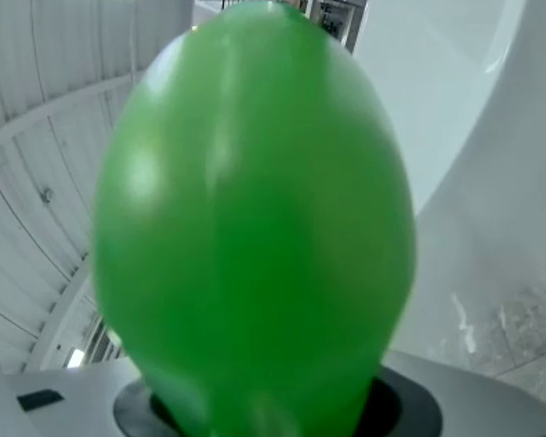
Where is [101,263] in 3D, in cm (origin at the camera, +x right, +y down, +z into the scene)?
(-9.0, 2.2, 9.0)

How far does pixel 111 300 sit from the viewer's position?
0.089 meters

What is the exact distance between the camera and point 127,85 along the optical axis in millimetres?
2187

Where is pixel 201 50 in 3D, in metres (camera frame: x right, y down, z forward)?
(-0.040, -0.095, 0.098)

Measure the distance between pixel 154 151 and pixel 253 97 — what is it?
0.054 meters

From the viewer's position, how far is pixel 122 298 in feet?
0.287

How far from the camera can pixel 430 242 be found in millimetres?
291

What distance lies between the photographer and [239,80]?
0.095 m

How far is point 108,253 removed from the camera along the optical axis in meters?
0.090

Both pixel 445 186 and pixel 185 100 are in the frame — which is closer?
pixel 185 100

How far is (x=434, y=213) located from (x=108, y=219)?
1.160 feet

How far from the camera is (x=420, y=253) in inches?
12.21

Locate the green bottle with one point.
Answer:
(253, 215)

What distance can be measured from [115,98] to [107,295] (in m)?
3.121

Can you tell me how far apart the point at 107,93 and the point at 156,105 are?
2.987 meters

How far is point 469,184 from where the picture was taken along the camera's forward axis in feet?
0.707

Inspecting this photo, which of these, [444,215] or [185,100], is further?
[444,215]
